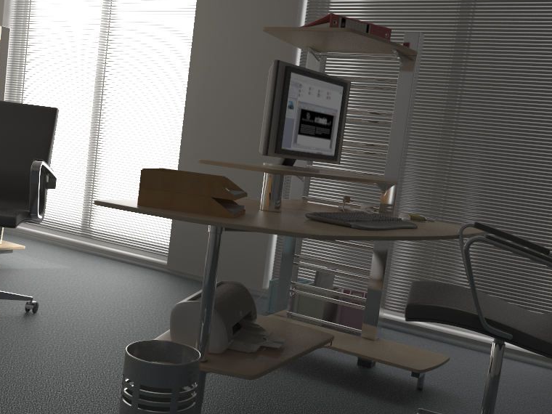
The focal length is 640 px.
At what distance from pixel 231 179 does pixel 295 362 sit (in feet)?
5.65

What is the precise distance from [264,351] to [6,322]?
1481mm

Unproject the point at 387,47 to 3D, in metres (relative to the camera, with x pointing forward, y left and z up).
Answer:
(2.82, -0.48, 0.69)

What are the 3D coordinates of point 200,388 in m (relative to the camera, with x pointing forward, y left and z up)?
(1.98, 0.24, -0.56)

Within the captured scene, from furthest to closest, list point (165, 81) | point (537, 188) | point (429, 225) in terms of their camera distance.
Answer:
point (165, 81)
point (537, 188)
point (429, 225)

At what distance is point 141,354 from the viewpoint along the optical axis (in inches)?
71.9

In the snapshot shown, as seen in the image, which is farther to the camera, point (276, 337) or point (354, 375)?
point (354, 375)

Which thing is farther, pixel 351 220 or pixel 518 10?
pixel 518 10

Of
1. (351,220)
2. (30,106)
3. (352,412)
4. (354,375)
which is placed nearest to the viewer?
(351,220)

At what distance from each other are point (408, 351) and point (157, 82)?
282 centimetres

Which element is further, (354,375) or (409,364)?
(354,375)

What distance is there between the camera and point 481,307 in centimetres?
209

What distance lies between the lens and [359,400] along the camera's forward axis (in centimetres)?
262

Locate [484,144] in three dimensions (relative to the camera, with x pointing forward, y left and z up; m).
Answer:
(3.70, -1.17, 0.35)

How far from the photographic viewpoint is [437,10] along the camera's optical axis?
382cm

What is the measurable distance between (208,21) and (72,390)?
2.92 m

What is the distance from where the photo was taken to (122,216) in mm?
4924

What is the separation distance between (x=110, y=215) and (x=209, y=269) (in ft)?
11.1

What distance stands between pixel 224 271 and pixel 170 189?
2489mm

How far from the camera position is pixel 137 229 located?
5.01m

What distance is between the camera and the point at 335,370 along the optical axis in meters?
2.95

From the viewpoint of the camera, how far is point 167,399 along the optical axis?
187 cm

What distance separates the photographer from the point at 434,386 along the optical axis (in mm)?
2929
